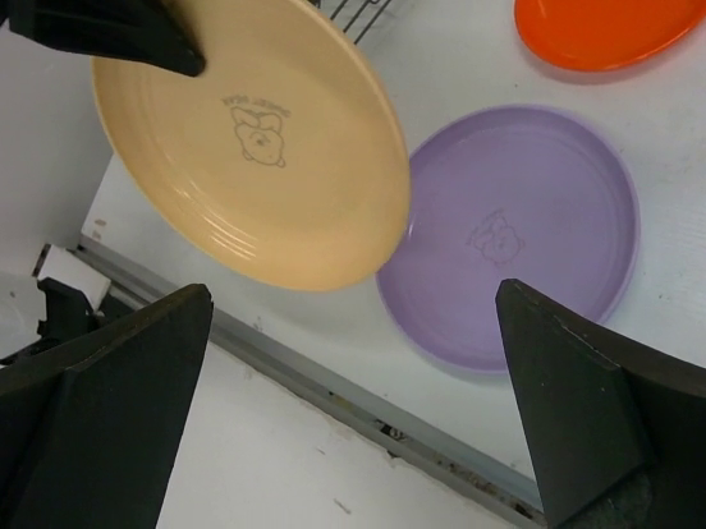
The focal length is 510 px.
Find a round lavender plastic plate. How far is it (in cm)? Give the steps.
Position in the image: (526, 197)
Opposite edges: (476, 370), (553, 109)
Apparent size = sqrt((553 - 476)**2 + (370 - 109)**2) = 272 px
Physical size ~ 19.8 cm
Depth = focal length * physical size / apparent size = 510 * 19.8 / 272 = 37.1 cm
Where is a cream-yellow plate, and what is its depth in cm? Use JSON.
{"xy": [270, 157], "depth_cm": 29.1}
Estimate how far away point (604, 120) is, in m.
0.37
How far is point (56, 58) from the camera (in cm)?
74.3
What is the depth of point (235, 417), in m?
0.48
